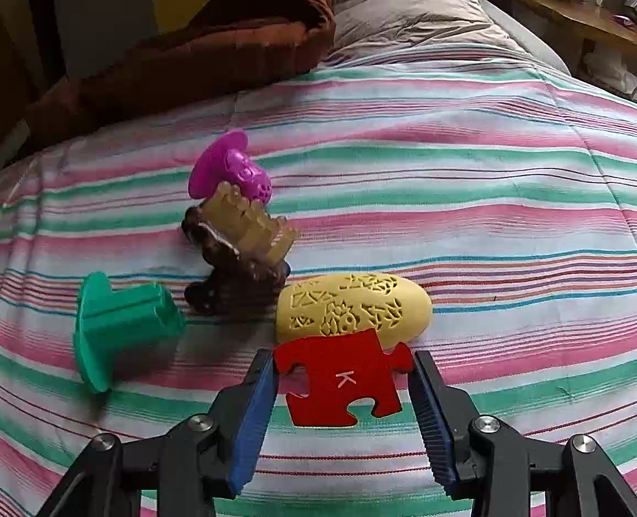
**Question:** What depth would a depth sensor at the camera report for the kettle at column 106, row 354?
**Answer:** No kettle in view, so I can't say.

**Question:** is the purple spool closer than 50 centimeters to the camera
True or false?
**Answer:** true

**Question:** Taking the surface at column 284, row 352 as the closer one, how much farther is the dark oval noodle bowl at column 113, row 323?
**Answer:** I can't answer that: there isn't a dark oval noodle bowl in the photo.

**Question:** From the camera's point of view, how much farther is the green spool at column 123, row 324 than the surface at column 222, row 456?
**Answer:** 8.8 centimeters, approximately.

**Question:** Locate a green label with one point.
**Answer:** I can't find the green label in this picture.

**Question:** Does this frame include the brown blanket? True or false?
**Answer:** true

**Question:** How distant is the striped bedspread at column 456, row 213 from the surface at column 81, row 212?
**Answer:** 31.2 centimeters

